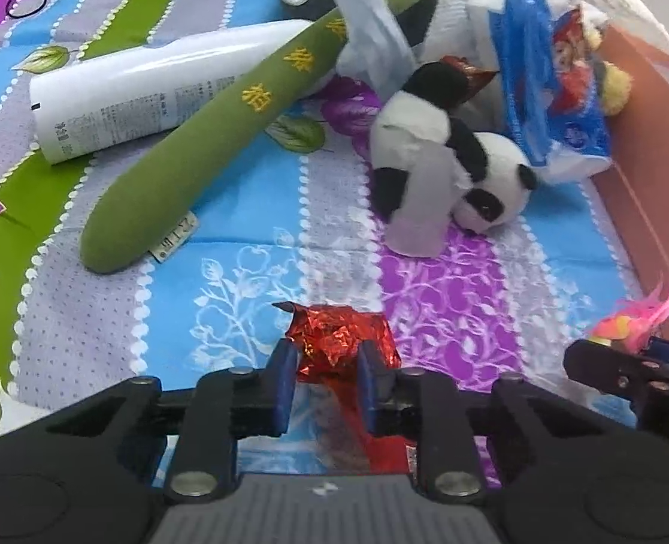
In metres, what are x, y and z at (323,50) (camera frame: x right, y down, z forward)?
(-0.006, -0.129, 0.241)

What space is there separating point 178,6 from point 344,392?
0.388 m

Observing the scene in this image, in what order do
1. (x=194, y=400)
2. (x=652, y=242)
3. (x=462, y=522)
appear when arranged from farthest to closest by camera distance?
(x=652, y=242) > (x=194, y=400) > (x=462, y=522)

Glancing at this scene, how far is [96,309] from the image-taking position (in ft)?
0.625

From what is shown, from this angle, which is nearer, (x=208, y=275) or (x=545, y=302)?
(x=208, y=275)

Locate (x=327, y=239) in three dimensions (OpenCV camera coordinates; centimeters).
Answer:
(-0.4, -1.8, 24.4)

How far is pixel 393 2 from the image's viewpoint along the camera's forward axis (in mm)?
260

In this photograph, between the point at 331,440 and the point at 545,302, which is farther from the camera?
the point at 545,302

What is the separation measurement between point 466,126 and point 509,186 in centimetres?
4.7

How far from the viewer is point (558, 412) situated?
8.3 cm

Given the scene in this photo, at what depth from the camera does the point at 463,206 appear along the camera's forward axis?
263mm

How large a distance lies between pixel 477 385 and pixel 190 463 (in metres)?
0.176

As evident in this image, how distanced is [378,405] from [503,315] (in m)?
0.163

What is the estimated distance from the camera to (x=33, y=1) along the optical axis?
33.1cm

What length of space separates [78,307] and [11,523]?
0.163 metres

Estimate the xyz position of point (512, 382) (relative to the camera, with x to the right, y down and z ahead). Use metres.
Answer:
(0.042, 0.026, 0.098)

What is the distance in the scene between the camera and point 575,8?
0.236 meters

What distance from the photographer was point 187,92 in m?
0.246

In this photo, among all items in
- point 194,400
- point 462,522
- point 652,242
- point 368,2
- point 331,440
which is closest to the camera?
point 462,522

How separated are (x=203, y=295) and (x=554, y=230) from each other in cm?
24.1

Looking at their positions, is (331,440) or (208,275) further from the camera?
(208,275)

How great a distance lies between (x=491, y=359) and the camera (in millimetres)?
223

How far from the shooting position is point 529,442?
0.070 m
